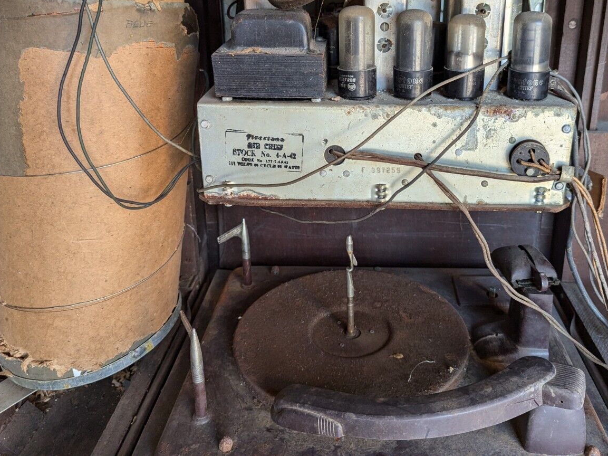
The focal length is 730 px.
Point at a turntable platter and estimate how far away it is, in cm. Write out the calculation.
Pixel: (360, 362)
Opposite edges: (235, 335), (470, 342)
Size in the image = sqrt((470 - 235)**2 + (342 - 335)**2) = 235 px
True size ~ 21.3 cm
Depth = focal length * true size / size in the image = 730 * 21.3 / 235 = 66.2 cm
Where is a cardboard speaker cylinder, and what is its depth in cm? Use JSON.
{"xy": [52, 200], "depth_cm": 61.2}
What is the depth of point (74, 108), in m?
0.600
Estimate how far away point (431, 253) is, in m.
0.856
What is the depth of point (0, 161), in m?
0.614
